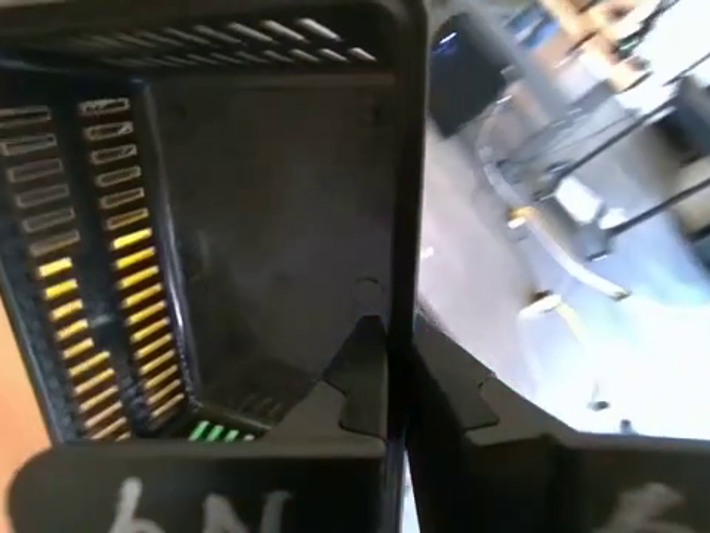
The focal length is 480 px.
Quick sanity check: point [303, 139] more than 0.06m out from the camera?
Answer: Yep
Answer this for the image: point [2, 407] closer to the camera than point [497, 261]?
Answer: Yep
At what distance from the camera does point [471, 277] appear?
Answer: That's 2.32m.
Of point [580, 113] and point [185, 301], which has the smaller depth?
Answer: Point [185, 301] is nearer.
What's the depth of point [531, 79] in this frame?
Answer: About 2.55m.
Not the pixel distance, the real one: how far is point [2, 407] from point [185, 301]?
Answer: Around 0.34m, point to point.
